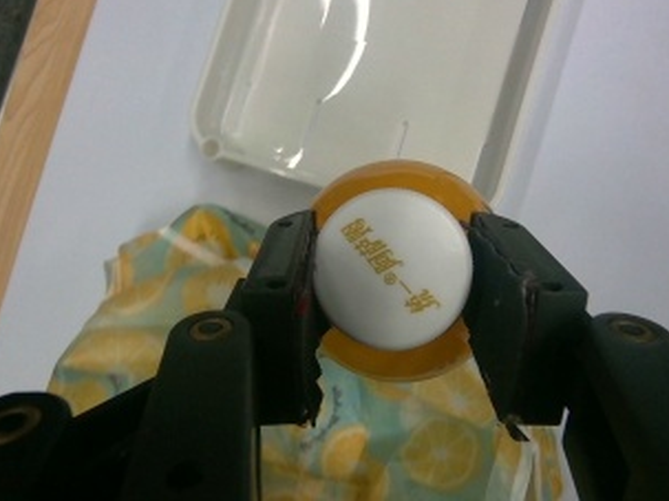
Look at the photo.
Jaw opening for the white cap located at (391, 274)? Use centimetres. 3.0 centimeters
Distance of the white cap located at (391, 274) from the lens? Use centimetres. 9.2 centimeters
